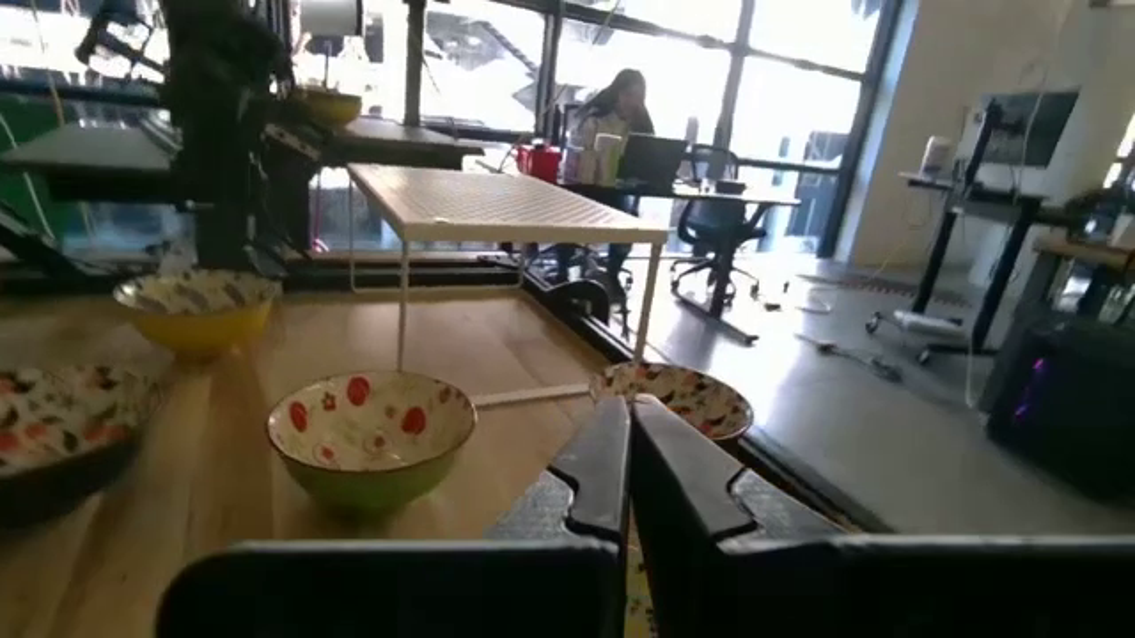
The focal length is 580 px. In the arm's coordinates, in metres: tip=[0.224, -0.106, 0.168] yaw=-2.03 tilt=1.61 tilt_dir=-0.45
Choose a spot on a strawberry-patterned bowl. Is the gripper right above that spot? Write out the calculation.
Strawberry-patterned bowl: at (77, 410)
Where the gripper would land: below the image
Error right in the image ≈ -0.307 m
Error up in the image ≈ 0.217 m
Image right, in the arm's axes = (cos(yaw), sin(yaw)) = (cos(-2.03), sin(-2.03)) = (-0.443, -0.896)
Image up, in the arm's axes = (-sin(yaw), cos(yaw)) = (0.896, -0.443)
Move = error right × image right + error up × image up = -0.307 × (-0.443, -0.896) + 0.217 × (0.896, -0.443) = (0.330, 0.179) m
Target = tip + move = (0.224, -0.106) + (0.330, 0.179) = (0.554, 0.073) m
Distance to move = √(0.330² + 0.179²) = 0.375 m
Lined up (within 0.02 m)? 0.375 ≥ 0.02, so no
